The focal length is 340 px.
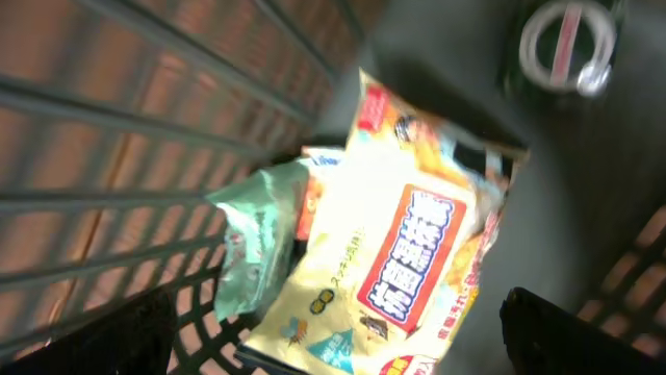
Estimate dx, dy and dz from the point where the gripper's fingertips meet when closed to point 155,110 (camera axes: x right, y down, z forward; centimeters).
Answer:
(-7.5, -6.6, 4.6)

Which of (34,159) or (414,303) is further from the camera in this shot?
(414,303)

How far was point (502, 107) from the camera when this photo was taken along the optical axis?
24.8 cm

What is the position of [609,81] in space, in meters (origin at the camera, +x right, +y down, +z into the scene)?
(0.189, -0.074, 0.230)

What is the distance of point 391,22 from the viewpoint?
26.5 centimetres

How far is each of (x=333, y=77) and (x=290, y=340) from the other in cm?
19.0

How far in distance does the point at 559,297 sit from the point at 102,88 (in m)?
0.29

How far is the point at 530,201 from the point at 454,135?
86mm

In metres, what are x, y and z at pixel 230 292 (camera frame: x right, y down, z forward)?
(-0.075, 0.074, 0.240)

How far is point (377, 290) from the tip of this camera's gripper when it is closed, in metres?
0.13

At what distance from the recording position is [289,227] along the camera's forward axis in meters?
0.24

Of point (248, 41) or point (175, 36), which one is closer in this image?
point (175, 36)

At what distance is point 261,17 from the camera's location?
0.16 m

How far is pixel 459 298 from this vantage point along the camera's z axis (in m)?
0.20

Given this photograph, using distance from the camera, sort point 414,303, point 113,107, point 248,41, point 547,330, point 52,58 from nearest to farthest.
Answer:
point 547,330 → point 52,58 → point 113,107 → point 248,41 → point 414,303

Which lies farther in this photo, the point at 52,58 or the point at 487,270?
the point at 487,270

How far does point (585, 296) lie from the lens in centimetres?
23.1

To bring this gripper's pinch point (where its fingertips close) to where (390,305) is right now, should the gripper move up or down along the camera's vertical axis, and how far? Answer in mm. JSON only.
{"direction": "down", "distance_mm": 39}

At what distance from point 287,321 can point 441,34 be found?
0.24 m

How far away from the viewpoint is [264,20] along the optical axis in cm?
16.5

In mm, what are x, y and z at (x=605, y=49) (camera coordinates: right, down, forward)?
(167, -86, 207)

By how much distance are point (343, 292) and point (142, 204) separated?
133mm

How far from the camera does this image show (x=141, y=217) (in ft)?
0.55

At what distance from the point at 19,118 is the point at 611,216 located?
31.9 centimetres

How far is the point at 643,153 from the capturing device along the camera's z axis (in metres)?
0.23

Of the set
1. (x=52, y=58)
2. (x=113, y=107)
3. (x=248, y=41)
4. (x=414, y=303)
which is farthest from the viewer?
(x=414, y=303)

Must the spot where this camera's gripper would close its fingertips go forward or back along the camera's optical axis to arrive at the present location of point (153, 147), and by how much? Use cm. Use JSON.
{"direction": "forward", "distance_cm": 5.6}
